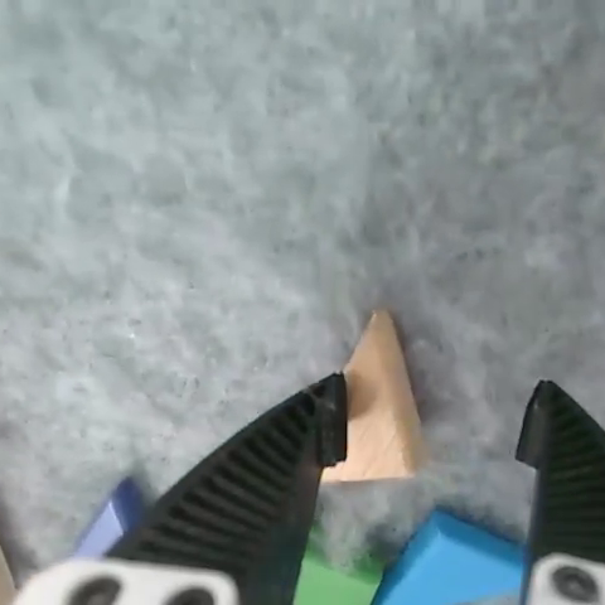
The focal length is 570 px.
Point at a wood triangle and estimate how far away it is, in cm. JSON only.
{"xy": [377, 397], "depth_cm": 11.9}
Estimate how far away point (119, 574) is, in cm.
7.3
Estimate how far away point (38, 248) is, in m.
0.118
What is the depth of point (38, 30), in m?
0.101
